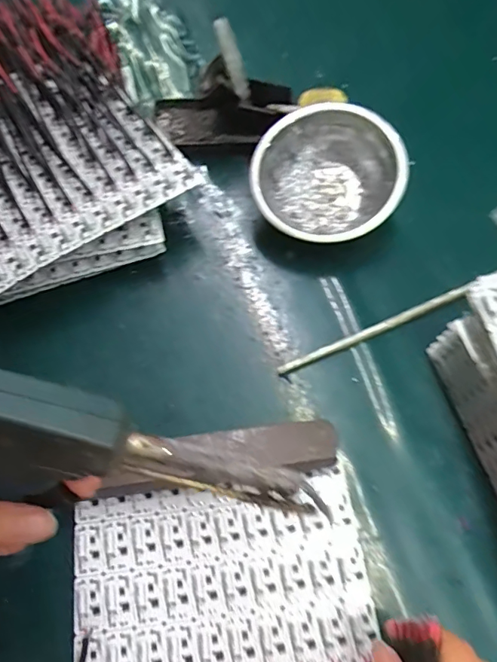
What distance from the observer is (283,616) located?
0.988 feet

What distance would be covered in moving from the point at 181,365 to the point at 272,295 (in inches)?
3.99

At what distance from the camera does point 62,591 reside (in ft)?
1.001

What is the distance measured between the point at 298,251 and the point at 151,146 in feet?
0.529

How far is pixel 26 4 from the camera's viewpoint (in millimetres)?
497

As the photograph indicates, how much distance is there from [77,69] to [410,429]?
1.480ft

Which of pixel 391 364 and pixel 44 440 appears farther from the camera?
pixel 391 364

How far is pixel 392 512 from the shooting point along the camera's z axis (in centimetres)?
33.5

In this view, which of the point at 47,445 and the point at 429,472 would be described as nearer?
the point at 47,445

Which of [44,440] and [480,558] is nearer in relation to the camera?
[44,440]

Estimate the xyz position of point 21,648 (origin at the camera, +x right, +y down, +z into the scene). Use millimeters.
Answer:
(-149, 210, 290)

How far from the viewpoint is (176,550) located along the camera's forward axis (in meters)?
0.318

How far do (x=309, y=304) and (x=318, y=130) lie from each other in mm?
164

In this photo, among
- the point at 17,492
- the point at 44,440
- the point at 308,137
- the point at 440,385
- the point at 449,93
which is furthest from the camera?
the point at 449,93

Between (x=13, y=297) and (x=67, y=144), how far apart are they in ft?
0.486

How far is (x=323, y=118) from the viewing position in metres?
0.435

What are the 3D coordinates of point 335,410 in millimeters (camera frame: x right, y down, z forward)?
(68, 63, 368)

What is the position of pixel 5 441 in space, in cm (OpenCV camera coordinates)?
(-10.0, 4.6, 18.5)

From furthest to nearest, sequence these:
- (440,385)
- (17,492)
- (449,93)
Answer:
(449,93), (440,385), (17,492)

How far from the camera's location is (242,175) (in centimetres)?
47.7

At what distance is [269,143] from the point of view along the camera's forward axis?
43.6 cm

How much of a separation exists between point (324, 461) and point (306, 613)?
3.92 inches

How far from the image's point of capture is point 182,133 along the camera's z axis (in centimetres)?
49.6
